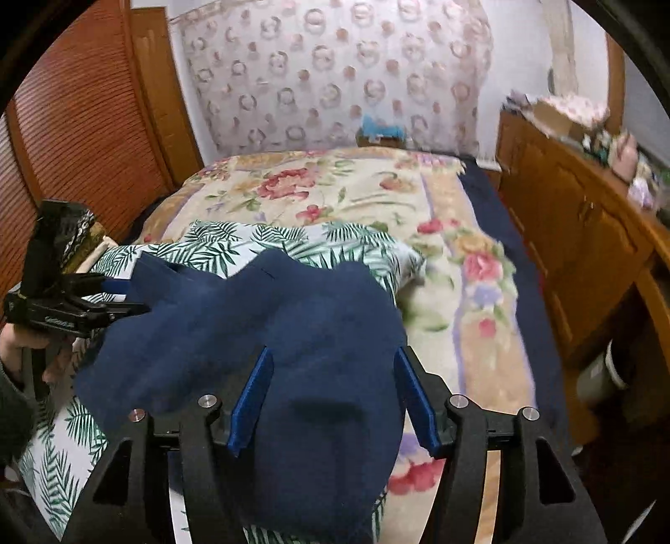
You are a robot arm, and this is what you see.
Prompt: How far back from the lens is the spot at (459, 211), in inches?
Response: Estimated at 29.8 inches.

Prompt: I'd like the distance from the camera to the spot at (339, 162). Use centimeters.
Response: It's roughly 108.5 centimeters from the lens.

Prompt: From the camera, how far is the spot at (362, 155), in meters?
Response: Around 1.134 meters.

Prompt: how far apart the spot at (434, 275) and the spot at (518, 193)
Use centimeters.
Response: ~131.6 centimeters

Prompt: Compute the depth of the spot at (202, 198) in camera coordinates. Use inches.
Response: About 37.8 inches.

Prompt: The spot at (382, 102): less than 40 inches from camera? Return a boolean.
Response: False

